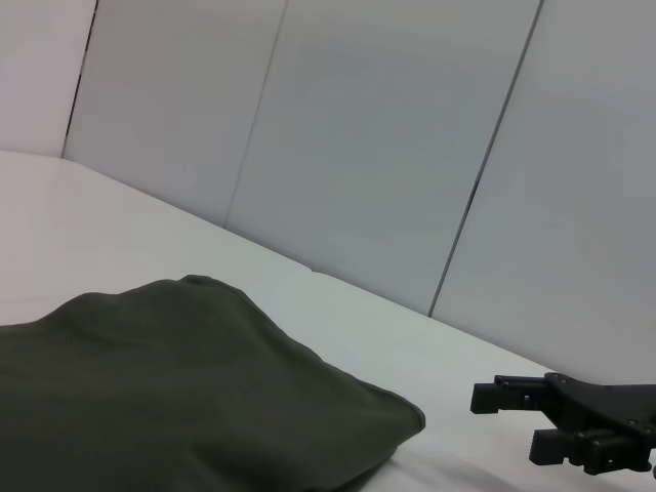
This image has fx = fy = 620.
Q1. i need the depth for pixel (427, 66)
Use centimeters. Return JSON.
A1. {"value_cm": 90.2}

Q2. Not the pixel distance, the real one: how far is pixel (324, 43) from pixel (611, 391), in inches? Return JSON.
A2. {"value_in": 27.6}

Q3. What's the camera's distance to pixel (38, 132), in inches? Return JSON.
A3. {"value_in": 45.4}

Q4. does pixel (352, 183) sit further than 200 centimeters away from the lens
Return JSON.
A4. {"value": false}

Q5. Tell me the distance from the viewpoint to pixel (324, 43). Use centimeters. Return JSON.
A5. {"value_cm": 97.2}

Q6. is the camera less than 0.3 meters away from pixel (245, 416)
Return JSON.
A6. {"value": false}

